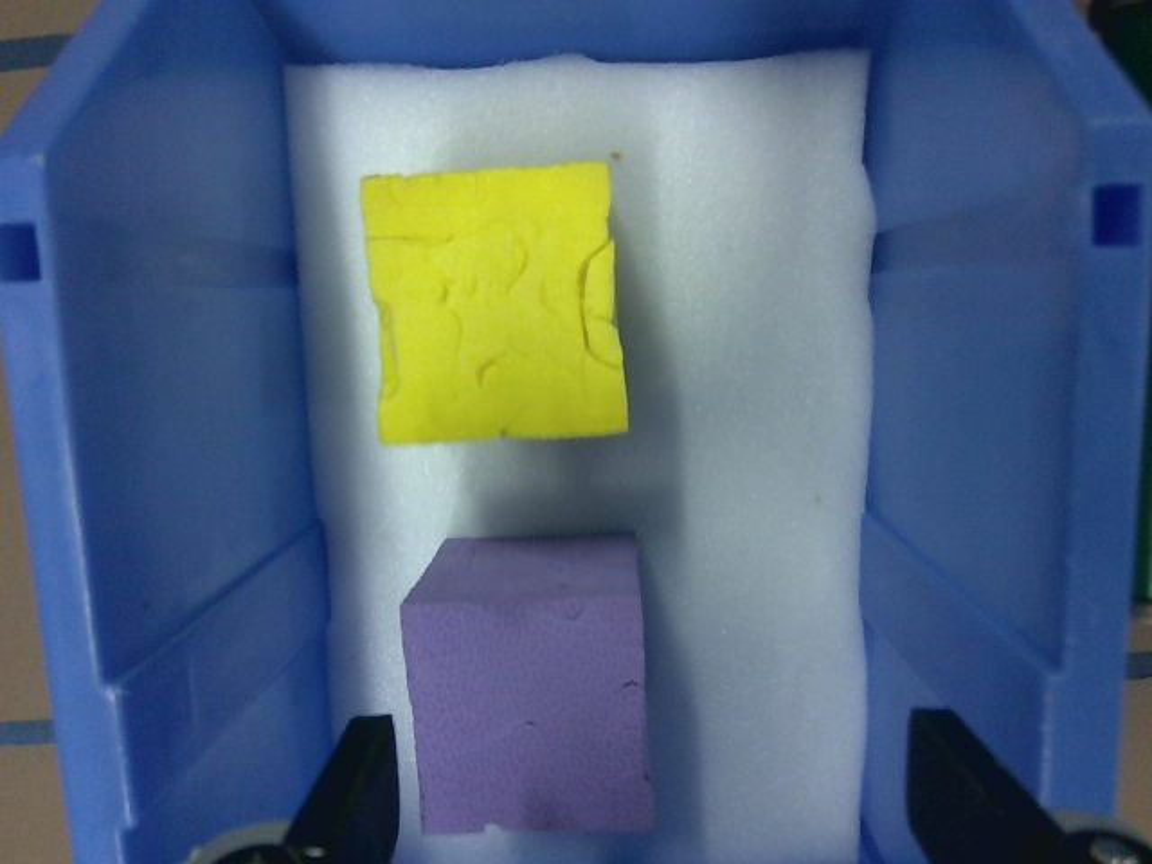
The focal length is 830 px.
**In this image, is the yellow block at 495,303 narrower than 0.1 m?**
Yes.

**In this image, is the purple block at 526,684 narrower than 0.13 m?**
Yes.

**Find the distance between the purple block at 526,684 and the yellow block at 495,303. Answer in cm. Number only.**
9.3

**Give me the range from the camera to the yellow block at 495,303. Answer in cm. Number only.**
19.2

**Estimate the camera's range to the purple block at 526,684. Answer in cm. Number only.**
20.4

